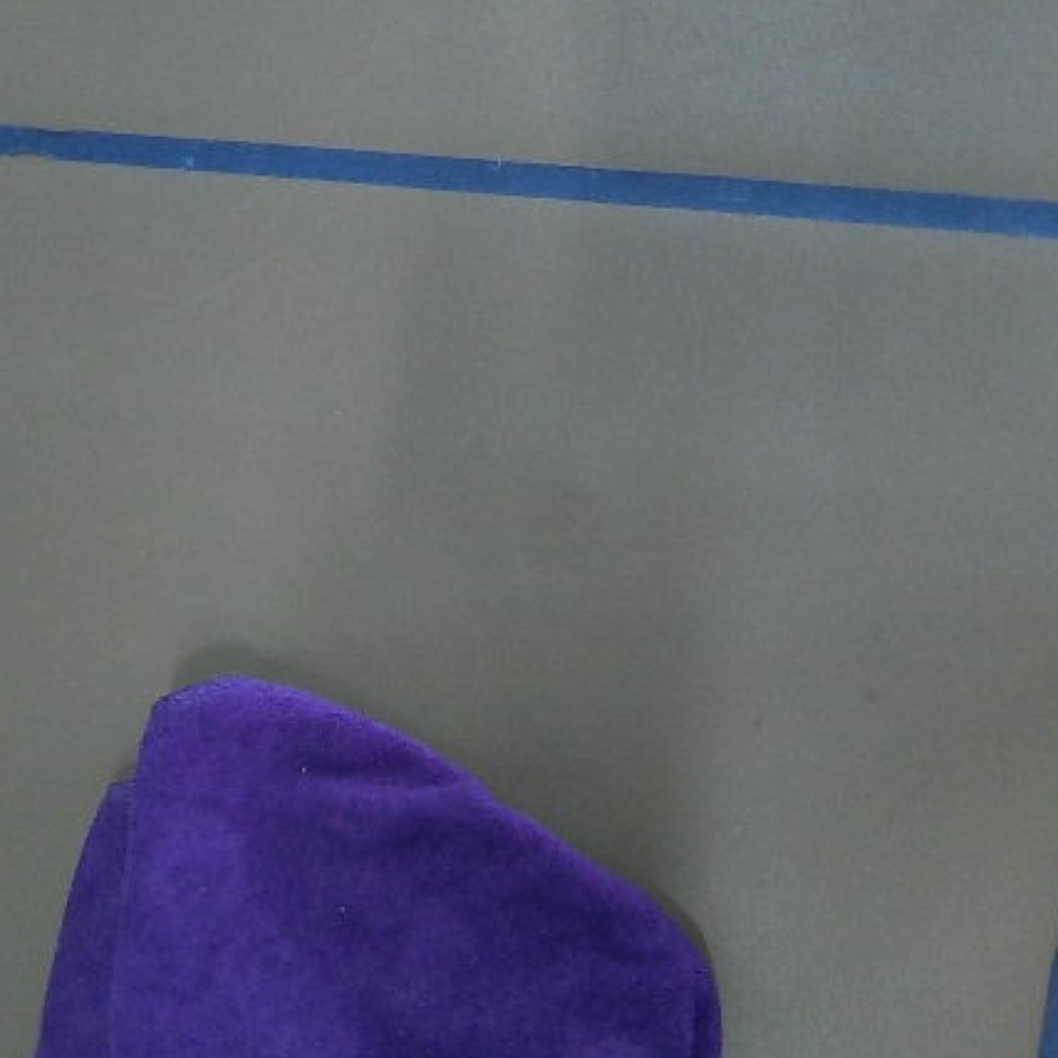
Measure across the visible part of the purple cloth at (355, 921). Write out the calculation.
Real size ≈ 18.7 cm
Endpoints: (65, 921), (672, 921)
Apparent size = 672 - 65 = 607 px
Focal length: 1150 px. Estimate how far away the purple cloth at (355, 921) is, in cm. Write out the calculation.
Depth = focal length × real size / apparent size = 1150 × 18.7 / 607 = 35.4 cm
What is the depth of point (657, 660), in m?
0.339
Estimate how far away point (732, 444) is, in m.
0.335
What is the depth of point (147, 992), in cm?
33.9
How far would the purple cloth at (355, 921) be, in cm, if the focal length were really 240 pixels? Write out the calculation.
Depth = focal length × real size / apparent size = 240 × 18.7 / 607 = 7.4 cm
